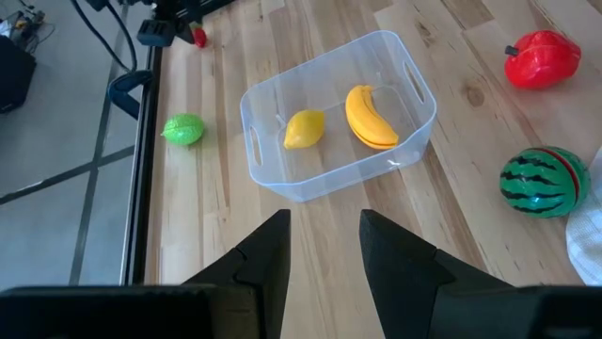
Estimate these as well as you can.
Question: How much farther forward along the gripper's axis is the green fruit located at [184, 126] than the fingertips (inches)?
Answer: About 13.7 inches.

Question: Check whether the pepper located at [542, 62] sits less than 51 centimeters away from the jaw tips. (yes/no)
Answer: Yes.

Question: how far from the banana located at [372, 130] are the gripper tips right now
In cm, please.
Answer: About 24.5 centimeters.

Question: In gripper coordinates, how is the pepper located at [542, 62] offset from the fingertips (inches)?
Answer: Right: 8.9 inches, up: 2.2 inches, forward: 8.7 inches.

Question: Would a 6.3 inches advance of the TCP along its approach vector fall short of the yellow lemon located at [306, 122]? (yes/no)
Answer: Yes.

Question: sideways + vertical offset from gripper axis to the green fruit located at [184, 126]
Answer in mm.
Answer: Left: 187 millimeters, down: 34 millimeters.

